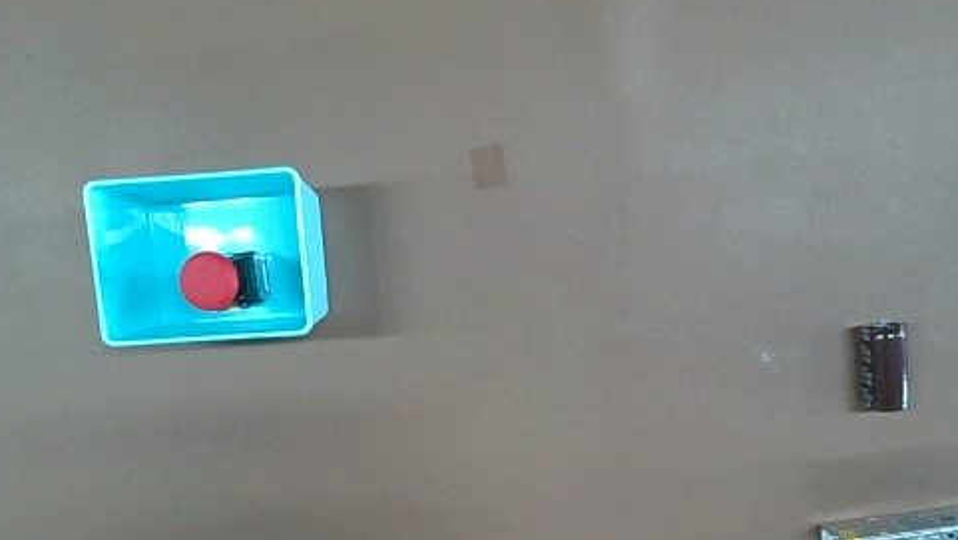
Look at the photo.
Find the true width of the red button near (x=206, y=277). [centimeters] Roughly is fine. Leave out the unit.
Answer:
4
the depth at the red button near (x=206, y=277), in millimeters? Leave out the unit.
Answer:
500
